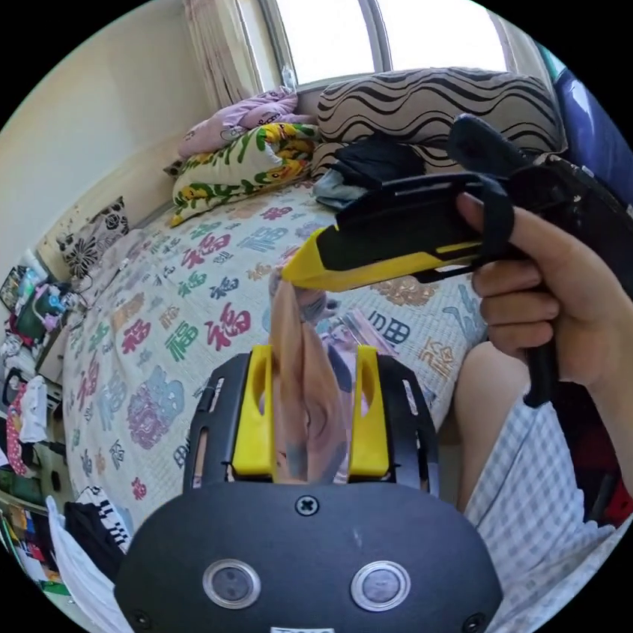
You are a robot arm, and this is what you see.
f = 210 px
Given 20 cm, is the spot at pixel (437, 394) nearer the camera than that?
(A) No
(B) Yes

A

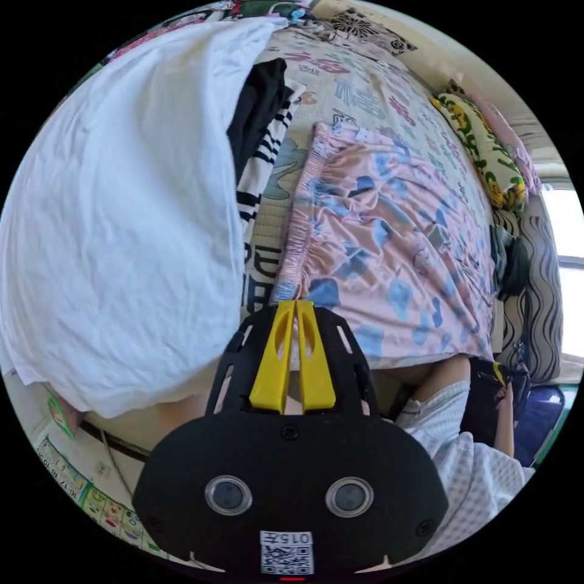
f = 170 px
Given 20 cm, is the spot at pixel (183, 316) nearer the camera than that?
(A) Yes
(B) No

A

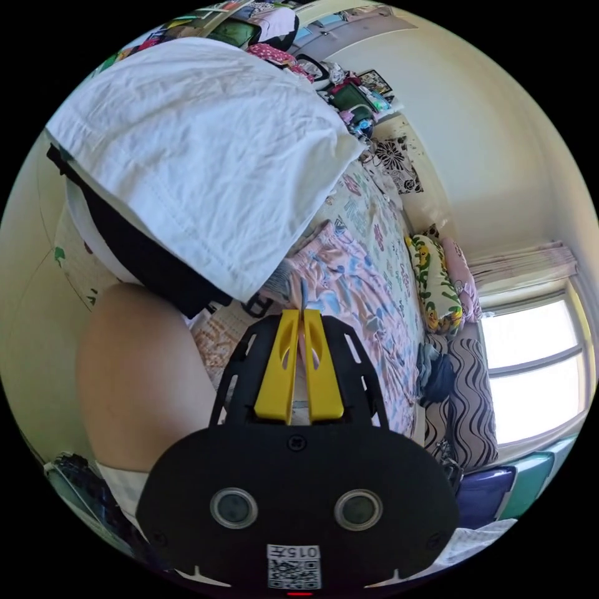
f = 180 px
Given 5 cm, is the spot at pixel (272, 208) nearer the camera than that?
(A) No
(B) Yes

A

